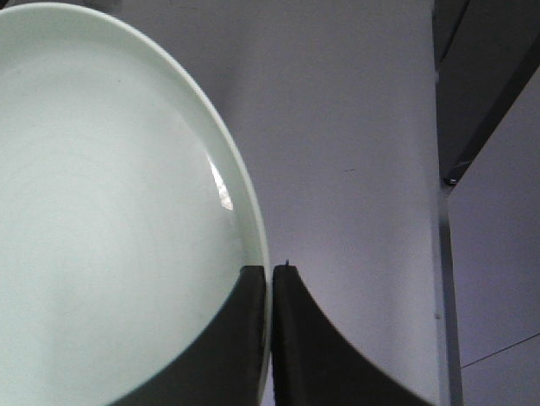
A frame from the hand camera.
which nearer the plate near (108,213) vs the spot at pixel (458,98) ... the plate near (108,213)
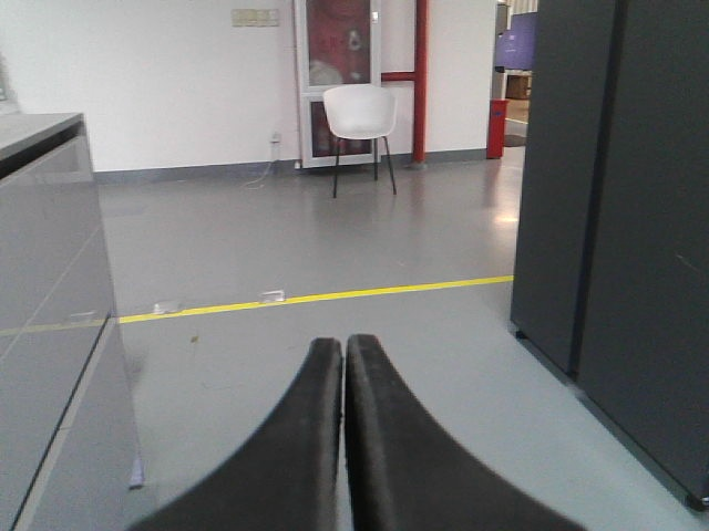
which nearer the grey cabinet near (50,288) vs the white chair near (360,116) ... the grey cabinet
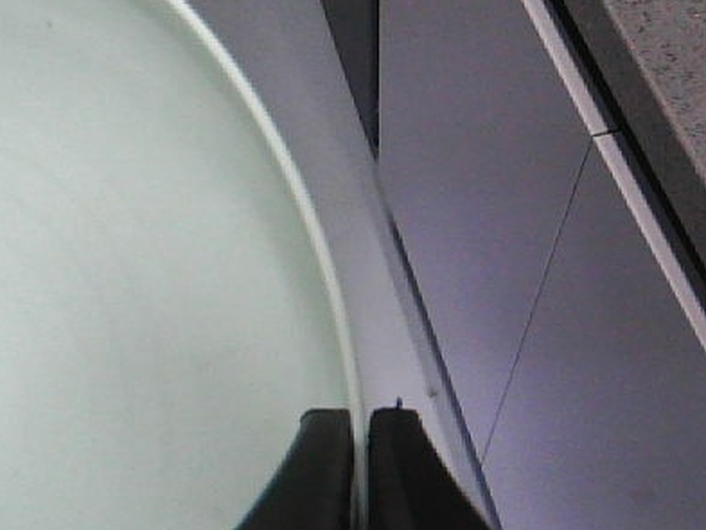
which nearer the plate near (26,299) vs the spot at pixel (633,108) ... the plate near (26,299)
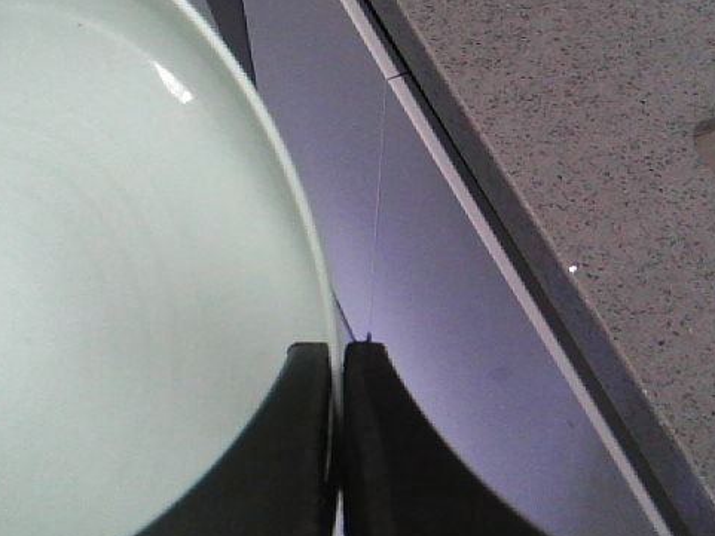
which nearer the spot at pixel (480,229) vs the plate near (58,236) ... the plate near (58,236)
